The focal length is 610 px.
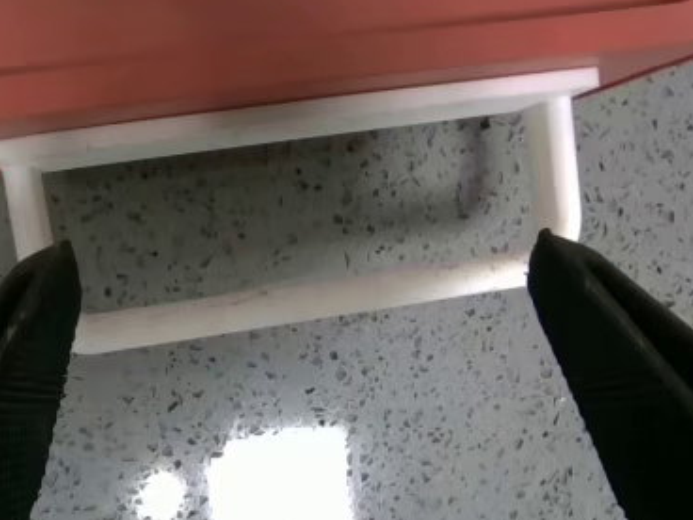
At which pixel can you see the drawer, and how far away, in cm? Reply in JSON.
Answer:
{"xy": [268, 31], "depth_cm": 12.2}

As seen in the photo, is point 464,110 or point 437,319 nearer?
point 464,110

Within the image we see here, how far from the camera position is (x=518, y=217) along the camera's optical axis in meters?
0.221

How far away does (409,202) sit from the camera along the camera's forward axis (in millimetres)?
211

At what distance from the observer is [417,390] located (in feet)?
0.700

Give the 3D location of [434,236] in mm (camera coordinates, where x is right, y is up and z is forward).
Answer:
(29, 8, 213)

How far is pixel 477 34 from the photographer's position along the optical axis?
13.1cm

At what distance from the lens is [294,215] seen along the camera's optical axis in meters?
0.200

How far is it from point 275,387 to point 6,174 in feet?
0.352

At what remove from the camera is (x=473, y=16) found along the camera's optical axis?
0.439 feet

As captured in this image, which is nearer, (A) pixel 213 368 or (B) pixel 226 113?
(B) pixel 226 113

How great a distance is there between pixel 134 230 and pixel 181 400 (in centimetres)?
5.7

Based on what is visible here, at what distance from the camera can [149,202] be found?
18.8 centimetres

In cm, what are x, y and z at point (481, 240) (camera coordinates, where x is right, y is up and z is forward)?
(4.5, 0.7, 21.8)

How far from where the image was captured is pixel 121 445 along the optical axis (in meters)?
0.188

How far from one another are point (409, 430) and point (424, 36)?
0.134 meters

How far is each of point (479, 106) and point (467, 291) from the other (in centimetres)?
4.8

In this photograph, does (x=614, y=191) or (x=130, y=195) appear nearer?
(x=130, y=195)
